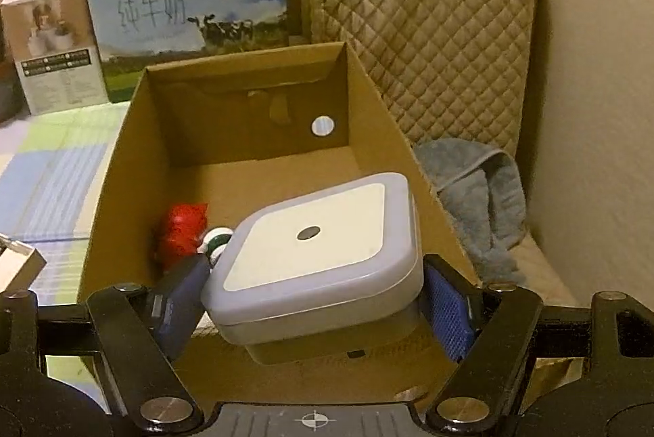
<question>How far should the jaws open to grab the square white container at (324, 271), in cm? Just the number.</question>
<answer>5.4</answer>
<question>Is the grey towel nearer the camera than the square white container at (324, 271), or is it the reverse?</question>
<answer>square white container</answer>
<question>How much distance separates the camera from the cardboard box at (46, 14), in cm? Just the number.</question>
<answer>61.2</answer>
